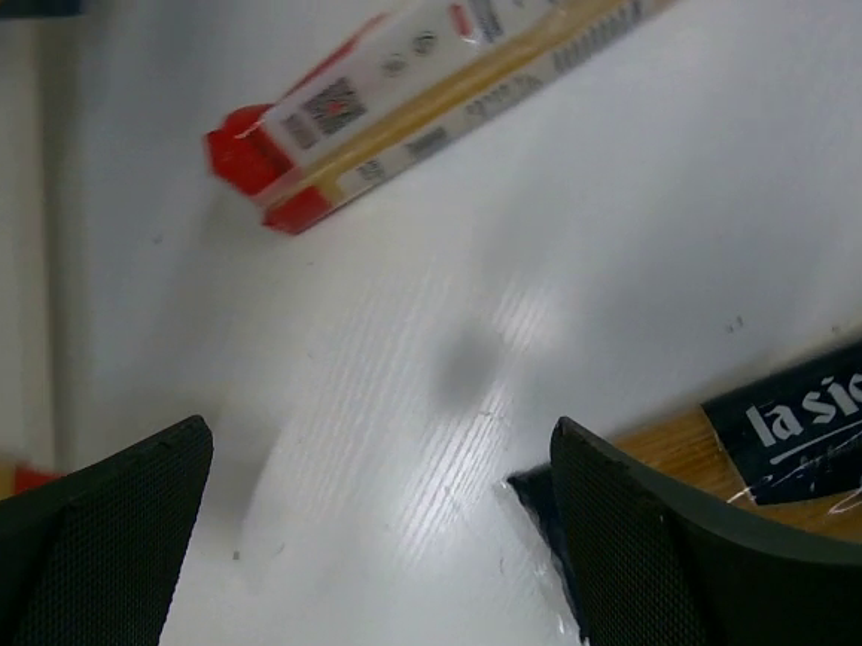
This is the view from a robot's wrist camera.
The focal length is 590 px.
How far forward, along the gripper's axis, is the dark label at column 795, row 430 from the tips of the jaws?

48 millimetres

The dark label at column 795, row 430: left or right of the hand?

right

